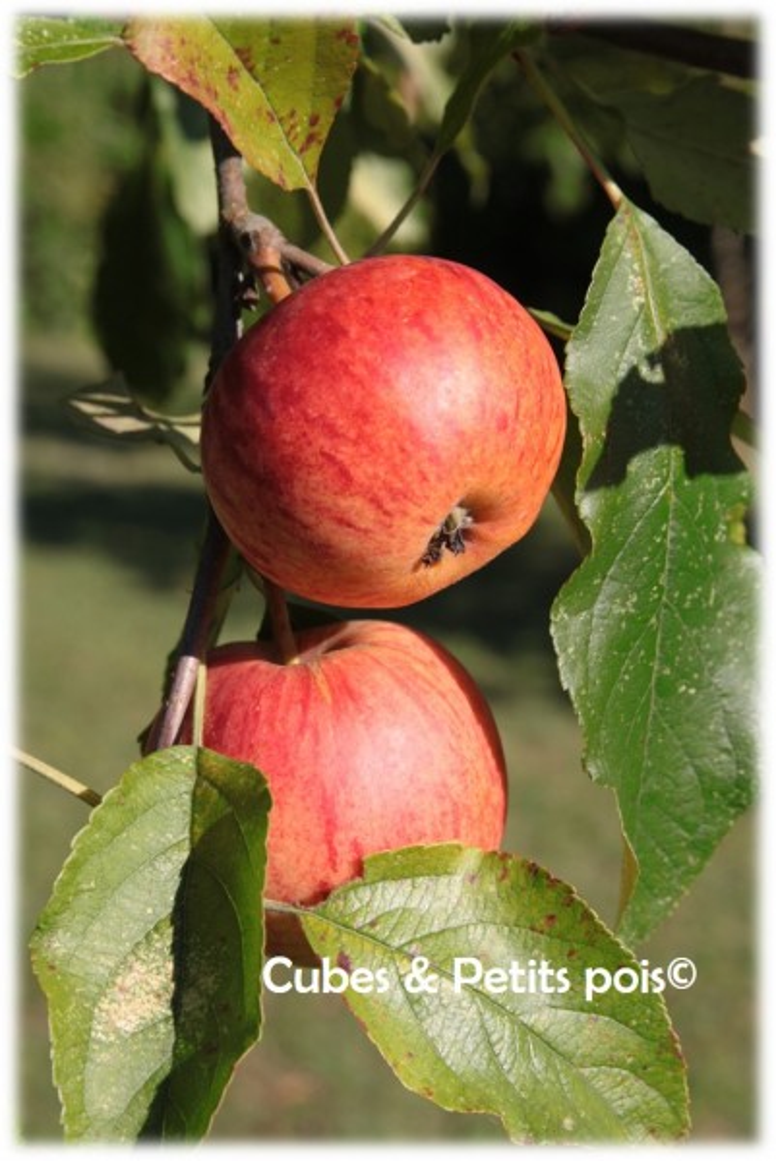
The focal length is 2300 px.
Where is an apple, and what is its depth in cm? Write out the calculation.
Location: (384, 430)
Opposite edges: (233, 538), (535, 326)
Size in the image = sqrt((535 - 233)^2 + (538 - 326)^2) = 369 px
Actual size: about 7.1 cm
Distance = focal length * actual size / size in the image = 2300 * 7.1 / 369 = 44.3 cm
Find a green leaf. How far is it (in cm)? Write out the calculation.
Location: (662, 562)
Opposite edges: (633, 208), (668, 910)
Size in the image = sqrt((668 - 633)^2 + (910 - 208)^2) = 703 px
Actual size: about 13.9 cm
Distance = focal length * actual size / size in the image = 2300 * 13.9 / 703 = 45.5 cm
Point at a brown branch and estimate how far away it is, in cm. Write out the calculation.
Location: (231, 293)
Opposite edges: (167, 745), (225, 136)
Size in the image = sqrt((225 - 167)^2 + (745 - 136)^2) = 612 px
Actual size: about 12.2 cm
Distance = focal length * actual size / size in the image = 2300 * 12.2 / 612 = 45.8 cm
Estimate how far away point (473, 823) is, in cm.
48.0
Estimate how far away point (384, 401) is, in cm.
43.5
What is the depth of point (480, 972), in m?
0.45
